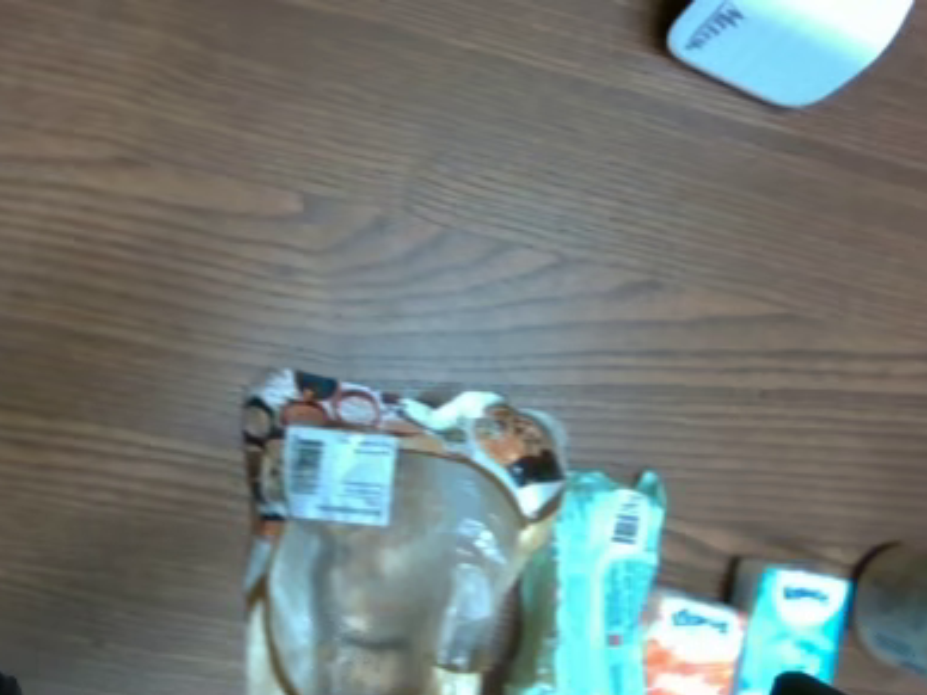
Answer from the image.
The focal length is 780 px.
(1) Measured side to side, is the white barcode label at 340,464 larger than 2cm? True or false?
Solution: True
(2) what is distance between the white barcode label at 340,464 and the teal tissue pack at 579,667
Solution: Around 14.2cm
